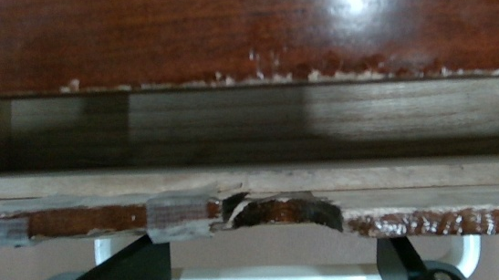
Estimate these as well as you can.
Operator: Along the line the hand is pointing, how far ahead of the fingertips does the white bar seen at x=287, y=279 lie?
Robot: Looks like 15 mm.
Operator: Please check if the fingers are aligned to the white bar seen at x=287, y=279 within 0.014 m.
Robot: No
